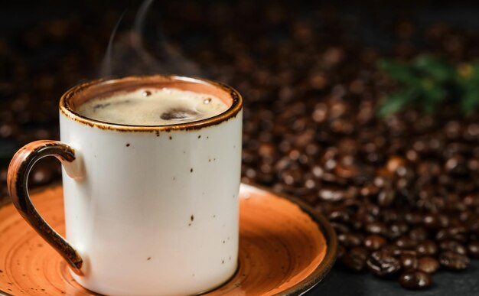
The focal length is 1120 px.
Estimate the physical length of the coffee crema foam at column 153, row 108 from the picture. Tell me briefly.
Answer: close to 52 millimeters
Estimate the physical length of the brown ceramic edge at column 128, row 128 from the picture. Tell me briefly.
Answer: close to 60 millimeters
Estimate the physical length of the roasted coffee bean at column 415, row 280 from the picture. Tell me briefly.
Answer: close to 12 millimeters
